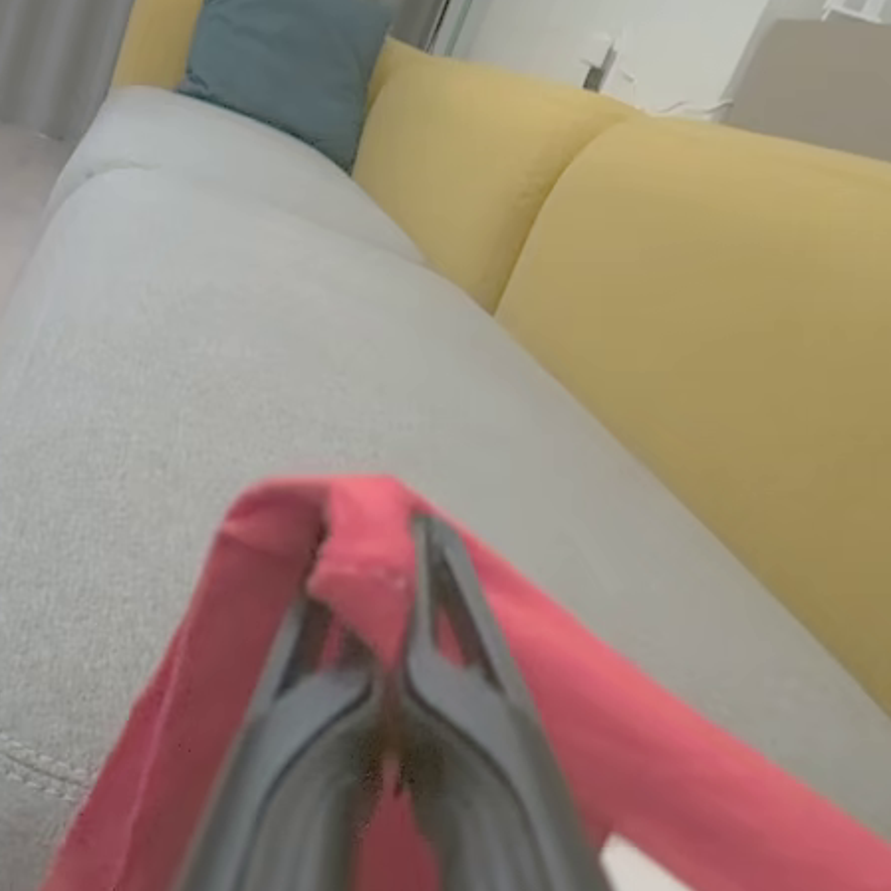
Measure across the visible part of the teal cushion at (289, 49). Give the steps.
Real span: about 43.5 cm
Edge pixels: (202, 9), (368, 87)
Span in the image = sqrt((368 - 202)^2 + (87 - 9)^2) = 183 px
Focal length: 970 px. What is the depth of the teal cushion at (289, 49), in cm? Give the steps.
Depth = focal length * real span / span in the image = 970 * 43.5 / 183 = 230.6 cm
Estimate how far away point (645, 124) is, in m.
1.270
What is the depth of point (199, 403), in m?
0.545
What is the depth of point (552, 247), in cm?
130.4
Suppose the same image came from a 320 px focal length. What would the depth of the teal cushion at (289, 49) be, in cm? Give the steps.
Depth = focal length * real span / span in the image = 320 * 43.5 / 183 = 76.1 cm
